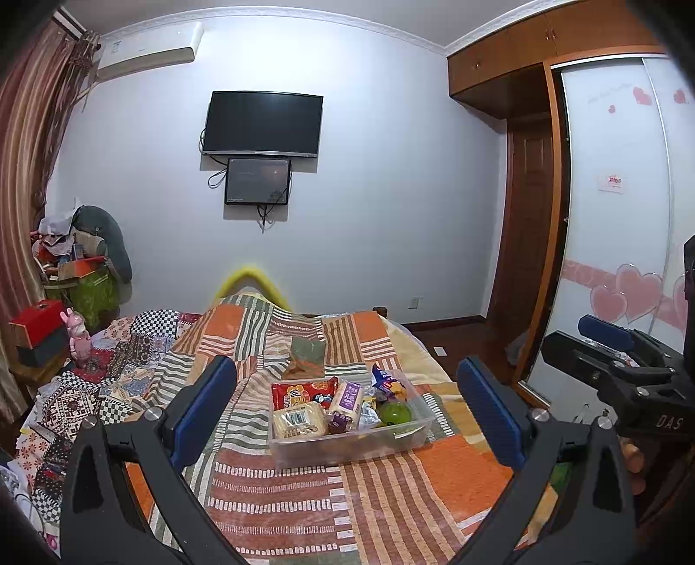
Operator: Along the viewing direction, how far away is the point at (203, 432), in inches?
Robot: 3.0 in
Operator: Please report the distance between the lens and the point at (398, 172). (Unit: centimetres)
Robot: 180.4 cm
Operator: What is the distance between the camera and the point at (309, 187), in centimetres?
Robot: 164.9 cm
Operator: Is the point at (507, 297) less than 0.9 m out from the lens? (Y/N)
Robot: N
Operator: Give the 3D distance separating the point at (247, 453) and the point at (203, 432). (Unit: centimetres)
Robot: 37.4 cm
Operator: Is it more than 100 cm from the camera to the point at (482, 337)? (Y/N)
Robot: Y
